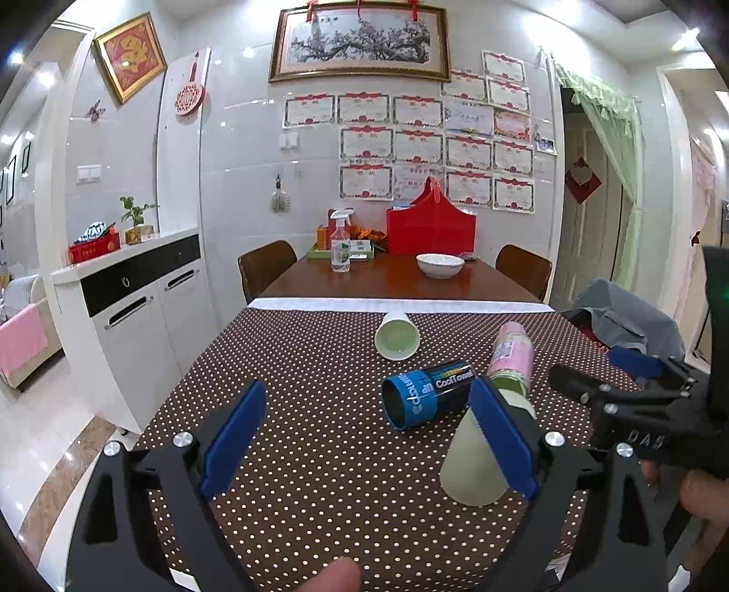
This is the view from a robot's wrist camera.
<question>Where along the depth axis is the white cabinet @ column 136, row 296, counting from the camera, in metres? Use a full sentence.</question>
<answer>The white cabinet @ column 136, row 296 is at a depth of 0.914 metres.</answer>
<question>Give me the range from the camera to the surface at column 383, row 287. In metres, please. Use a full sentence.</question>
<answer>The range from the camera to the surface at column 383, row 287 is 0.828 metres.</answer>
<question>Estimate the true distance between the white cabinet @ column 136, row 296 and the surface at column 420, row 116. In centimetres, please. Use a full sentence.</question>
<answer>A string stretched from the white cabinet @ column 136, row 296 to the surface at column 420, row 116 would measure 161.4 centimetres.</answer>
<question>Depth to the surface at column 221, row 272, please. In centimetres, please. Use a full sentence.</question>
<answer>The distance from the camera to the surface at column 221, row 272 is 152.9 centimetres.</answer>
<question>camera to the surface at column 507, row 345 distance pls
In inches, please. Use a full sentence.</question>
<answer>Relative to the camera, the surface at column 507, row 345 sits at a depth of 15.1 inches.</answer>
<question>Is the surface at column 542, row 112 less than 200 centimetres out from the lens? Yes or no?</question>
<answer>yes</answer>
